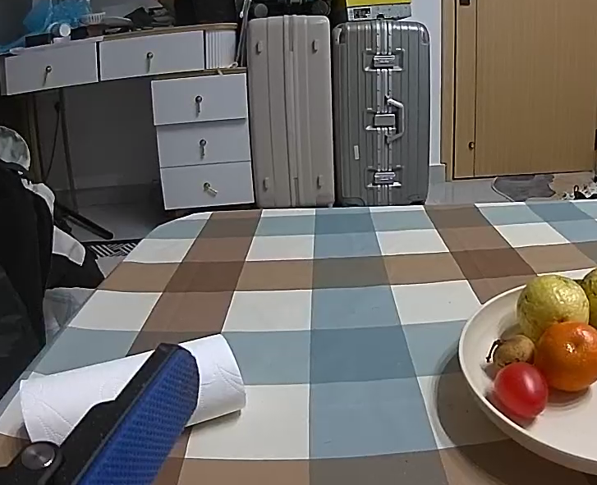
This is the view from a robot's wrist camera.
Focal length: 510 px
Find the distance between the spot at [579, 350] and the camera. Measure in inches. 10.5 in
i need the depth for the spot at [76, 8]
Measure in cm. 192.0 cm
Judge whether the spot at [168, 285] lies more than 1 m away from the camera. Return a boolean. False
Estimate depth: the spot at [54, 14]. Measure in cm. 191.2 cm
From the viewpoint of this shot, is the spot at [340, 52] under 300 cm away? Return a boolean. True
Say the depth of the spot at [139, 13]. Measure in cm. 188.8 cm
